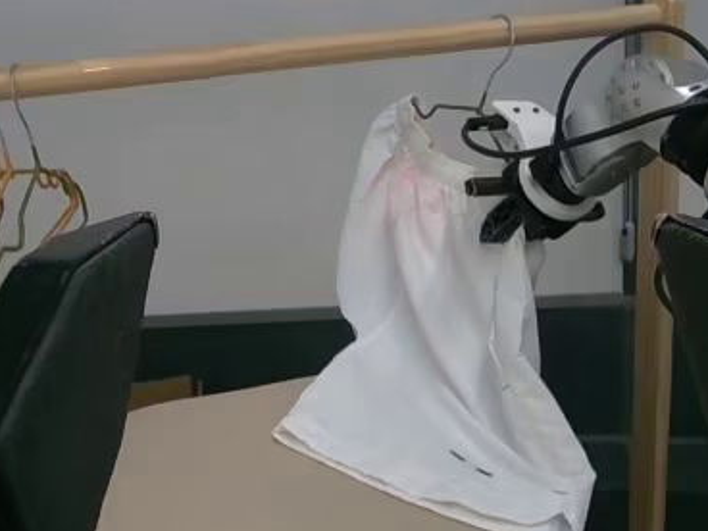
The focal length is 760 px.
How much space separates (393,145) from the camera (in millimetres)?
665

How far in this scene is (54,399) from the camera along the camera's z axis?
0.070 meters

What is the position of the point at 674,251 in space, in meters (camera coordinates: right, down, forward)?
(0.045, -0.002, 0.108)

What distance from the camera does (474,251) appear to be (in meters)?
0.652

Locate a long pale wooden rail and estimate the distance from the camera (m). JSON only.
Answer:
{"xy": [239, 58], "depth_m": 0.648}

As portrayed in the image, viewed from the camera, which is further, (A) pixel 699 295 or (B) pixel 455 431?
(B) pixel 455 431

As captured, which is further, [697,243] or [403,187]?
[403,187]

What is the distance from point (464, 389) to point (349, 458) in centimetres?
11.2

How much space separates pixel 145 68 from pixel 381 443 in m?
0.377

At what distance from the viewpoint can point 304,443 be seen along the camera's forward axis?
66.4cm

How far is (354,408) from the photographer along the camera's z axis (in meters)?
0.696

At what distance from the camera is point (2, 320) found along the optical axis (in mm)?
72

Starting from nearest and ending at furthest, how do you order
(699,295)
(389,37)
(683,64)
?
(699,295) < (683,64) < (389,37)

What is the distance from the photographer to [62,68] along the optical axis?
0.629 meters

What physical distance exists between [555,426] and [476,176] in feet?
0.679

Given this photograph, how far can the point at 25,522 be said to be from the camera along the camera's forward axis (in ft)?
0.221

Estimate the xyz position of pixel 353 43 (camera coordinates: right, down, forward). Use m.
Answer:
(-0.002, -0.195, 0.655)

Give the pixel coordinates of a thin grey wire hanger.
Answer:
(489, 81)

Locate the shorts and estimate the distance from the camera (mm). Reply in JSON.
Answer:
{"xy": [445, 333], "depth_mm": 668}
